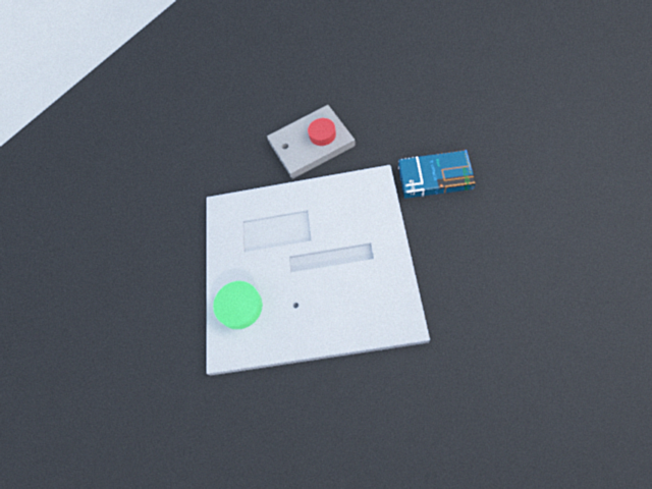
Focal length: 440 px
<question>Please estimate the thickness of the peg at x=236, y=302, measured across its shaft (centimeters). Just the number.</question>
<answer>3.8</answer>
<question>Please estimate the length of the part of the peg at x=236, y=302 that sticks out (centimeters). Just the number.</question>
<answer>1.1</answer>
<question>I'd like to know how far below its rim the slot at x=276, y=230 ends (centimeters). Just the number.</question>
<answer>0.4</answer>
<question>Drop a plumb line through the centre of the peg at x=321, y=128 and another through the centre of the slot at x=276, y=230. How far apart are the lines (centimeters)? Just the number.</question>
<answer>10.9</answer>
